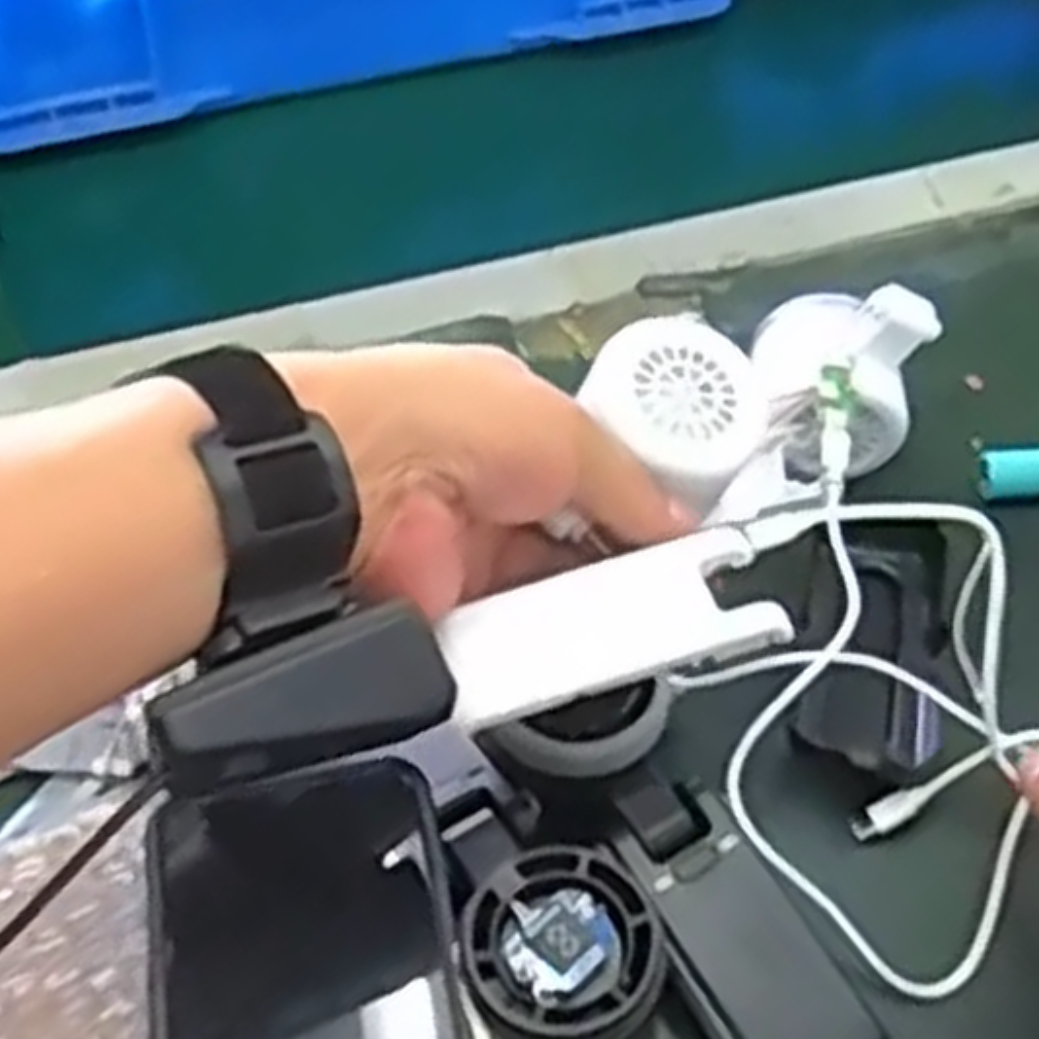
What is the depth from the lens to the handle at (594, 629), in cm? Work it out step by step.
Opposite edges: (453, 706), (786, 612)
Actual size across the view ≈ 10.1 cm
Apparent size = √((786 − 453)² + (706 − 612)²) = 346 px
Focal length ≈ 1530 px
Distance from the camera = focal length × actual size ÷ apparent size = 1530 × 10.1 ÷ 346 = 44.7 cm
